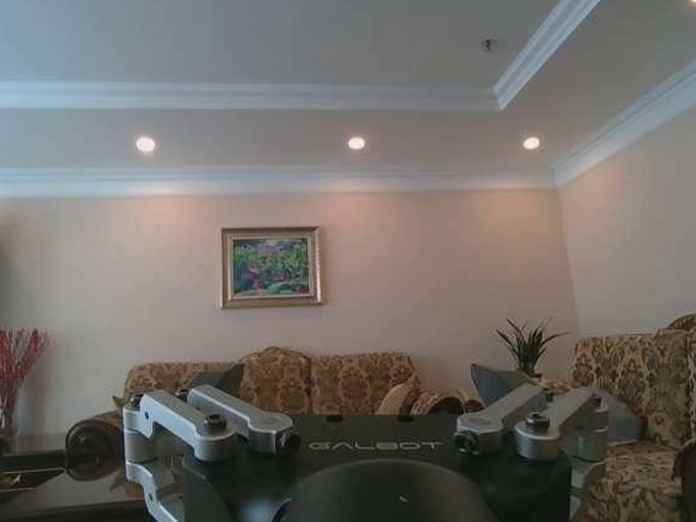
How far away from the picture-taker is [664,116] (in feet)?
10.649

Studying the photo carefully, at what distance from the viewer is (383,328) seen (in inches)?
154.84

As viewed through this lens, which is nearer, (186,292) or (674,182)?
(674,182)

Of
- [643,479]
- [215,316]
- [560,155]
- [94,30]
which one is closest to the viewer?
[643,479]

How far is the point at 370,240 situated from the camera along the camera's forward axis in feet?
13.391

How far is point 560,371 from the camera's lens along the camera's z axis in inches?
157.89

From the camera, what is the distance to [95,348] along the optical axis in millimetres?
3568

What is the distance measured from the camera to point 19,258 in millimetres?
3621

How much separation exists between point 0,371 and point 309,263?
2.337 m

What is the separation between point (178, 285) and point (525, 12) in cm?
298.8

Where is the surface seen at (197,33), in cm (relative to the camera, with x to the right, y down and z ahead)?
(-80.4, -121.6, 253.5)

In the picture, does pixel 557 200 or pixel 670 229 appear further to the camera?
pixel 557 200

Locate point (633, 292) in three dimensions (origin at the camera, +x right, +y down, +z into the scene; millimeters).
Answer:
(2093, 235, 3556)

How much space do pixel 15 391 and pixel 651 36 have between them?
15.059 ft

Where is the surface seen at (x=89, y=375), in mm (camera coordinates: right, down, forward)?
(-1935, 856, 3520)

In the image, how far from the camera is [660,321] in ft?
10.861

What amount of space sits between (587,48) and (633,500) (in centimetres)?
232.8

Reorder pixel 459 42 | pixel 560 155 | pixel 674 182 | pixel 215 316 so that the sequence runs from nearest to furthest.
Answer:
1. pixel 459 42
2. pixel 674 182
3. pixel 215 316
4. pixel 560 155

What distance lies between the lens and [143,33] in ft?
8.206

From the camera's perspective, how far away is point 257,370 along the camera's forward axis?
135.58 inches

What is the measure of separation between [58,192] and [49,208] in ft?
0.475

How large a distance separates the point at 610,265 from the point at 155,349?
11.780ft

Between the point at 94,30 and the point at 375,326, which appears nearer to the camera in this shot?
the point at 94,30
